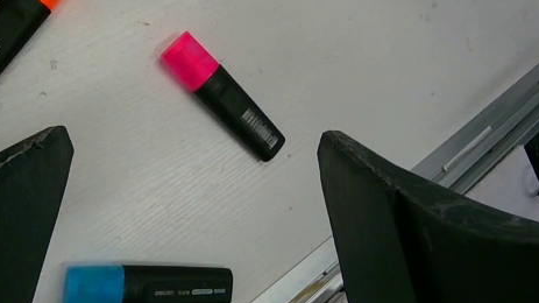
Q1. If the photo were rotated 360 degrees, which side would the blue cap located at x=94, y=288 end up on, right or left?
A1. Left

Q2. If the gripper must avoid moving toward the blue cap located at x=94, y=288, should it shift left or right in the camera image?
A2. Right

